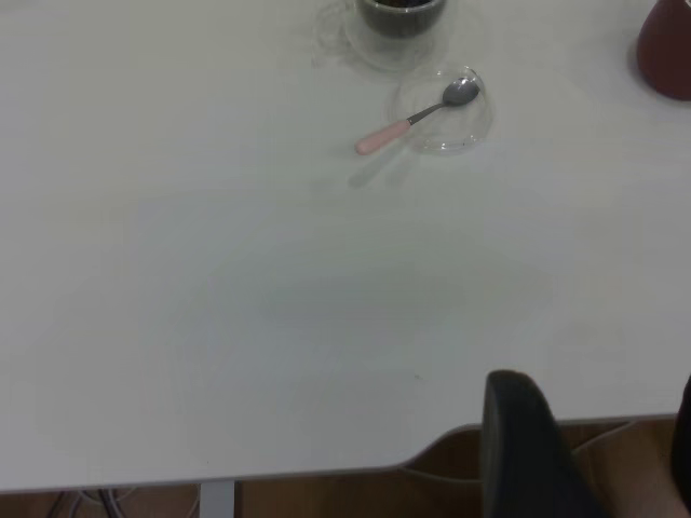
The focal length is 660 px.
Operator: camera to the point at (157,64) distance pls
I need it in cm. Round it. Just the number.
Robot: 59
Operator: Compute the depth of the spoon seen at (383,138) in camera coordinates. I need it in cm. Round it. Just the number.
Robot: 55
Operator: What distance is there between the spoon seen at (383,138) and the point at (275,367) (cm)? Round it. Just the number.
Robot: 21
Operator: Please tell me the depth of the point at (301,54) as seen from the camera. I need it in cm. Round it. Just the number.
Robot: 60
Operator: How far does the camera sit from the point at (275,367) (cm)? Round it. Just the number.
Robot: 48
